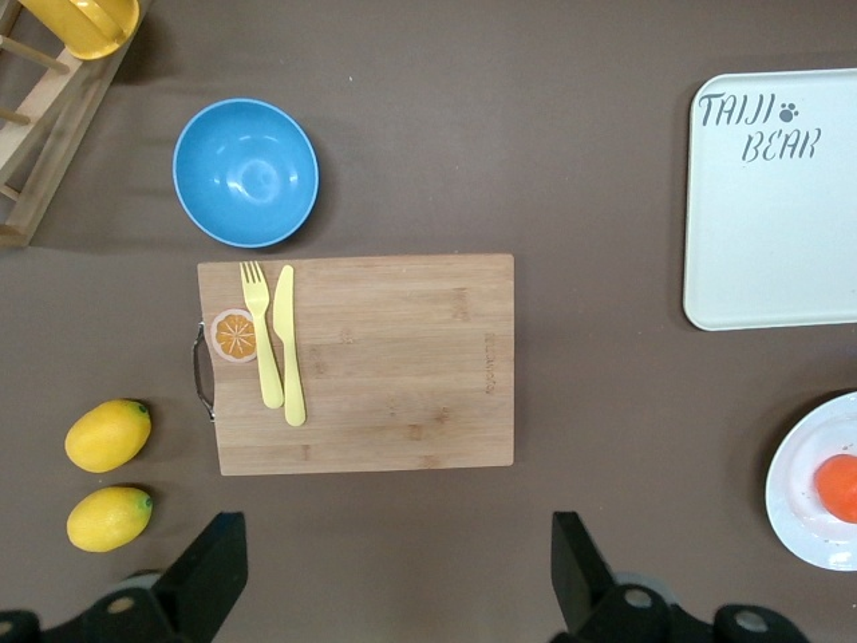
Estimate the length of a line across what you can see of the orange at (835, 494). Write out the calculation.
Actual size ≈ 6.7 cm
Edge pixels: (835, 456), (835, 516)
Apparent size = 516 − 456 = 60 px
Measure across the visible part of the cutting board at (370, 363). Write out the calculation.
Actual size ≈ 32.2 cm
Edge pixels: (214, 369), (513, 359)
Apparent size = √((513 − 214)² + (369 − 359)²) = 299 px
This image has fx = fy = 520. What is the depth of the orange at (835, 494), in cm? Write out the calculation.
Distance = focal length × actual size / apparent size = 520 × 6.7 / 60 = 58.1 cm
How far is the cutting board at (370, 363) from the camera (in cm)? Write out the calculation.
Distance = focal length × actual size / apparent size = 520 × 32.2 / 299 = 56.0 cm
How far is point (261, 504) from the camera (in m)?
0.596
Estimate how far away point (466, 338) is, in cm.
55.6
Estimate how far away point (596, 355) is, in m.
0.577
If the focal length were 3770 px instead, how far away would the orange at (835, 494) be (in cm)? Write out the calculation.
Distance = focal length × actual size / apparent size = 3770 × 6.7 / 60 = 421.0 cm
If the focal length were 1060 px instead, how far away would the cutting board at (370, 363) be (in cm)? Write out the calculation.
Distance = focal length × actual size / apparent size = 1060 × 32.2 / 299 = 114.2 cm
